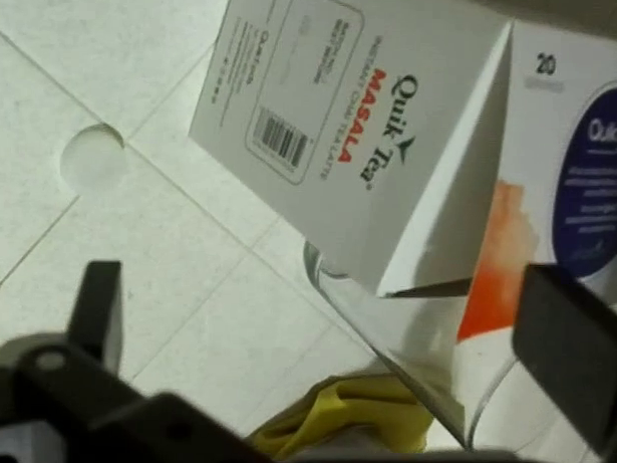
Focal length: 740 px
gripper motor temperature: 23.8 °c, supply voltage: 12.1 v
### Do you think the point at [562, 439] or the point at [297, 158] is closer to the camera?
Should be the point at [297, 158].

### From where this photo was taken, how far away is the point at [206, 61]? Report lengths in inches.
It's 12.4in away.

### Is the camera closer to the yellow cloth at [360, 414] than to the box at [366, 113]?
No.

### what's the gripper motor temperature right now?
the gripper motor is at 23.8 °c.

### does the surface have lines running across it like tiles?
yes, it has tile-like lines

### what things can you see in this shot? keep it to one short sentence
there's an open quik tea box, a clear see-through item, some yellow material, a small round whitish disc and dark gripper parts on a tiled surface.

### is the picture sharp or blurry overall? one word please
blurry

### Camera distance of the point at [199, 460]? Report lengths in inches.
I'd estimate 3.4in.

